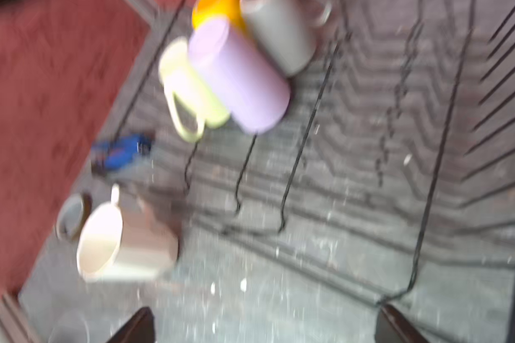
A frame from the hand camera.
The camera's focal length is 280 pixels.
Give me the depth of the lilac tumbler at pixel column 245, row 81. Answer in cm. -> 32.9cm.
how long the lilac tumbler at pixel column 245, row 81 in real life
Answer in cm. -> 14.4cm.
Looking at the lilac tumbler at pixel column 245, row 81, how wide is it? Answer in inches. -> 2.7in.
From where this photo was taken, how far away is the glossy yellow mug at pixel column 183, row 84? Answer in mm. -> 379mm.
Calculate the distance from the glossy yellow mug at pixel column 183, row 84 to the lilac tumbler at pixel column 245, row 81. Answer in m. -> 0.099m.
